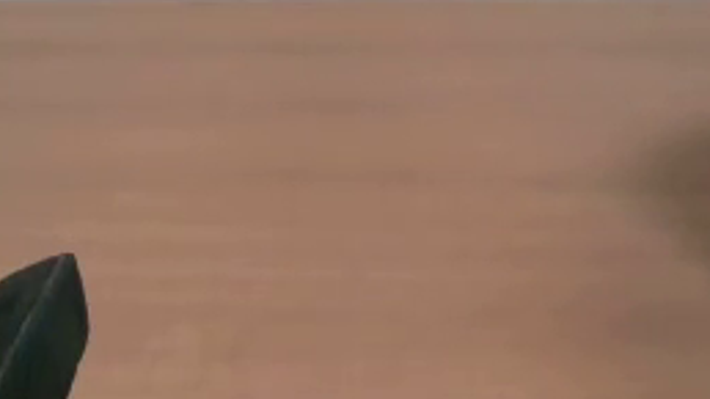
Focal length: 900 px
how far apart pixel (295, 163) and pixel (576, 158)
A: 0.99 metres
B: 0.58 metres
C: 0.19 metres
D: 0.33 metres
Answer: C
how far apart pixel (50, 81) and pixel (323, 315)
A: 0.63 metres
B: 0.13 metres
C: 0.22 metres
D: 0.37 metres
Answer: D
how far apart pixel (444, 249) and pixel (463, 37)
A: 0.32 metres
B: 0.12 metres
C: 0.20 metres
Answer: A
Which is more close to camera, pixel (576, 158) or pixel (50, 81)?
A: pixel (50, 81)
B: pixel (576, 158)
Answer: B
